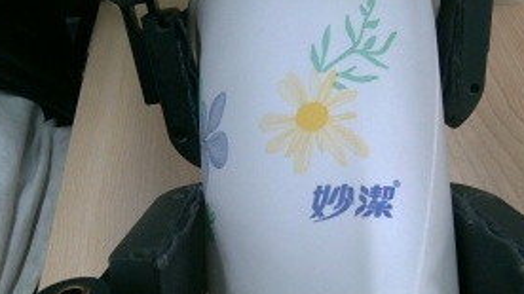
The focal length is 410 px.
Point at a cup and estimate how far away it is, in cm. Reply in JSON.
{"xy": [325, 154], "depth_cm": 7.0}
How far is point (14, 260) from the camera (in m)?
0.207
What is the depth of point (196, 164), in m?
0.112
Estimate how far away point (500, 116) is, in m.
0.223
